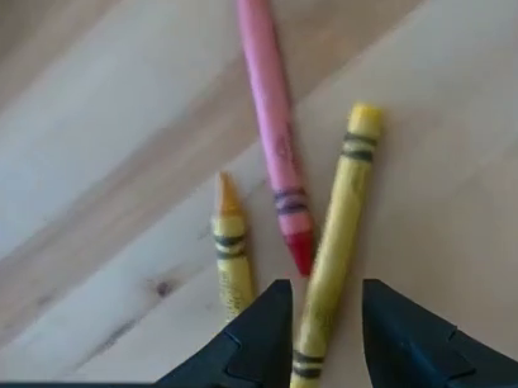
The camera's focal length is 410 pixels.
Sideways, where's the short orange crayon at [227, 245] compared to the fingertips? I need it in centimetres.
Roughly 2.9 centimetres to the left for the short orange crayon at [227, 245].
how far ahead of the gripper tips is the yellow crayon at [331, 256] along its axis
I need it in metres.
0.006 metres from the fingertips.
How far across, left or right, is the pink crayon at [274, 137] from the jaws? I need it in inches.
For the pink crayon at [274, 137]: 0.6 inches to the left.
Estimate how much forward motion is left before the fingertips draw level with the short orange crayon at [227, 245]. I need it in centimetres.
About 1.1 centimetres, forward only.
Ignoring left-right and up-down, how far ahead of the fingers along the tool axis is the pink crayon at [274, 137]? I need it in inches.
The pink crayon at [274, 137] is 0.6 inches ahead.
